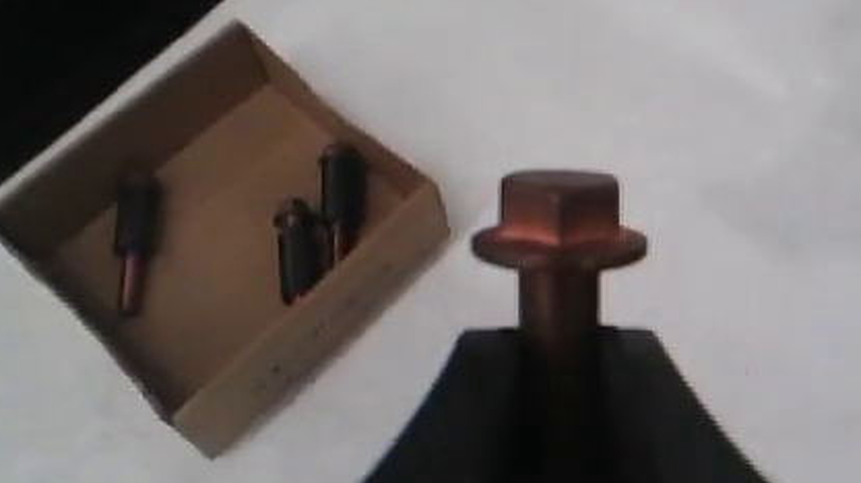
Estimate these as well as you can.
The box — how wide is it in reality? -> about 0.151 m
Please tell me the depth of the box as seen from the camera. -> about 0.456 m
What depth does the camera see the copper bolt at? -> about 0.109 m
